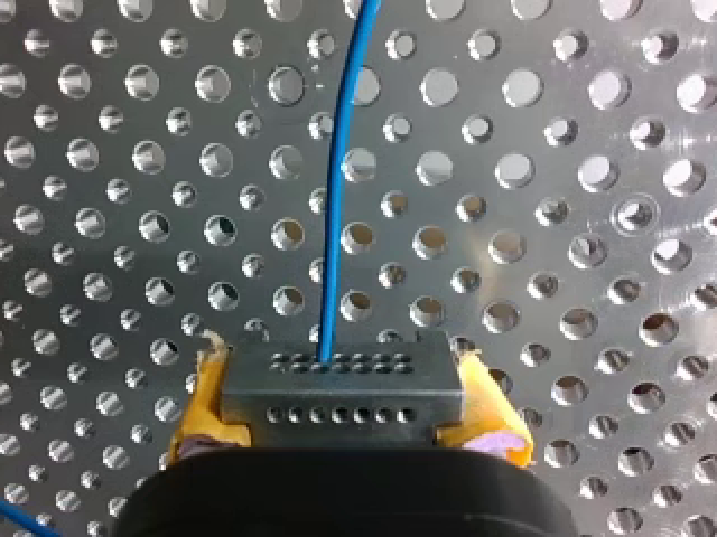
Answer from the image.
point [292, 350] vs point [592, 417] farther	Point [592, 417]
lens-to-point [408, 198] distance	18 centimeters
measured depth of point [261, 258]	19 centimeters
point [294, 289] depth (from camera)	20 centimeters
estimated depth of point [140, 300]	20 centimeters
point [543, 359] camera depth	19 centimeters
